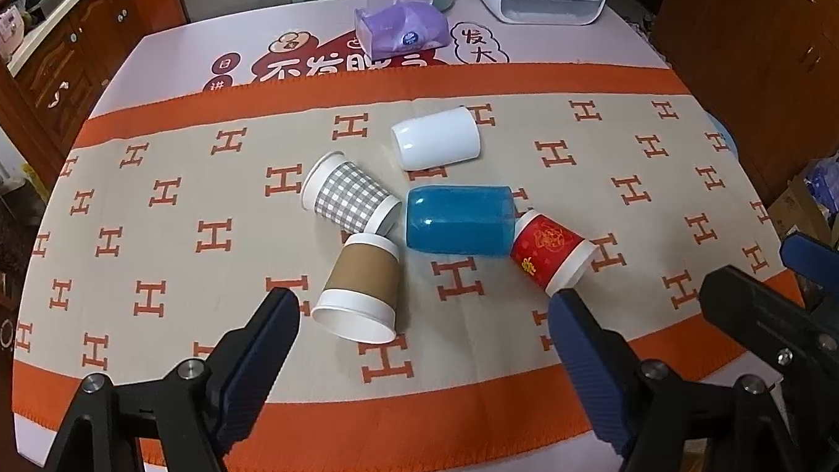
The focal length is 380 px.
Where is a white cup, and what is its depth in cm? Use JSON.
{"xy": [440, 139], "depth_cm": 42.8}
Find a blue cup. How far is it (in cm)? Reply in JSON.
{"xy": [450, 219], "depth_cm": 35.9}
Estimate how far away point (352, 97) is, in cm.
53.4
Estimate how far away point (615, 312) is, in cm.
35.6
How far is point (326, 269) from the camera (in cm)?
37.7
